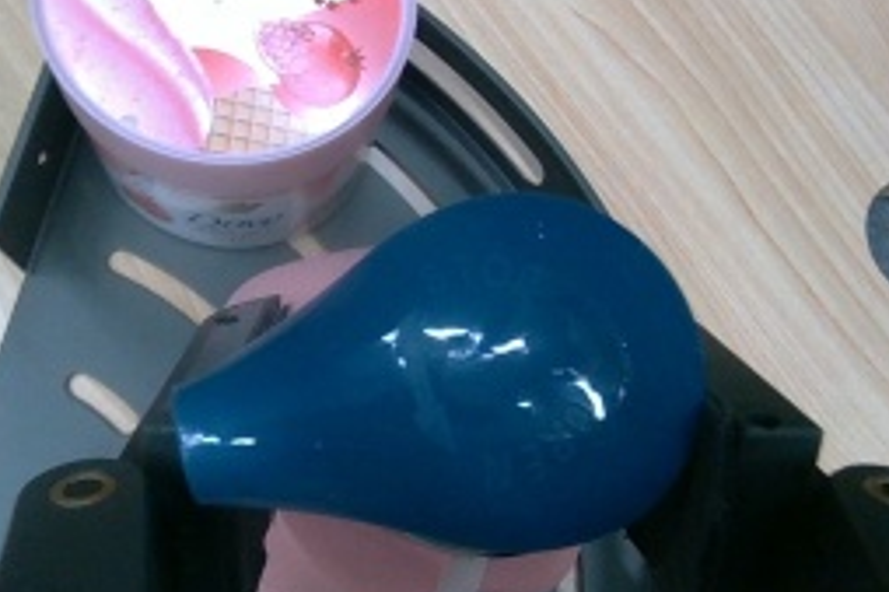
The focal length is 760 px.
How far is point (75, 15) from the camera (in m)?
0.18
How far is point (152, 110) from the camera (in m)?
0.18
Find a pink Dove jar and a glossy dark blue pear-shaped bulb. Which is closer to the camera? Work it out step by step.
Pink Dove jar: at (225, 12), depth ≈ 18.7 cm
Glossy dark blue pear-shaped bulb: at (463, 408), depth ≈ 7.2 cm
Comparison: 7.2 < 18.7
Closer to the camera: glossy dark blue pear-shaped bulb
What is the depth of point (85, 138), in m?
0.25
